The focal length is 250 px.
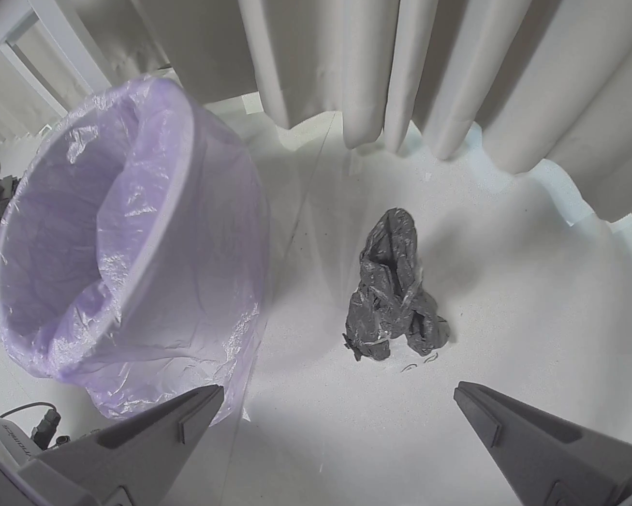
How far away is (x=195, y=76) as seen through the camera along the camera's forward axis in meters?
0.379

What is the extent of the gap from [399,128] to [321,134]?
0.508 ft

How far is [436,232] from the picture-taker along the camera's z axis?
35.4 cm

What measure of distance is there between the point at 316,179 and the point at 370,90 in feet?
0.525

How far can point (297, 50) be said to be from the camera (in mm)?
290

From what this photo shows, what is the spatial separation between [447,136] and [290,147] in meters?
0.261

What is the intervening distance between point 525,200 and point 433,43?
308mm

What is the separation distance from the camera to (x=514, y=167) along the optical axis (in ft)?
1.122

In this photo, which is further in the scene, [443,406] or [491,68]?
[443,406]

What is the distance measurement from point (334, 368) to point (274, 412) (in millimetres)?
98

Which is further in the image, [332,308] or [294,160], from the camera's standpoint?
[294,160]

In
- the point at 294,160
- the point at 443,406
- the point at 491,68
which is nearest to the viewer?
the point at 491,68

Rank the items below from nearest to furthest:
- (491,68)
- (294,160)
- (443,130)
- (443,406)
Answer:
(491,68)
(443,406)
(443,130)
(294,160)

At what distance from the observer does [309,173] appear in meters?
0.407

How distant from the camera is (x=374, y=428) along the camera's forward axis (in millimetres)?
269

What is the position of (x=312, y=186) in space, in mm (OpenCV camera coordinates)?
(-7, -107, 398)

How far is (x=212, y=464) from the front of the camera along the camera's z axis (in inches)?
10.38

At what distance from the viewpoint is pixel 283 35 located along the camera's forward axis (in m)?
0.264

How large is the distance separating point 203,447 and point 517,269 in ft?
1.750

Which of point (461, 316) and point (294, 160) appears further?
point (294, 160)

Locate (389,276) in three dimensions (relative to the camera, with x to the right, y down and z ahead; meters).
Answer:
(0.057, 0.018, 0.188)

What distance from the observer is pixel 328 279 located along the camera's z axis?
1.130 feet

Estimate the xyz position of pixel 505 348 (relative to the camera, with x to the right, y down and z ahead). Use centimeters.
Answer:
(26.7, 13.4, 28.4)
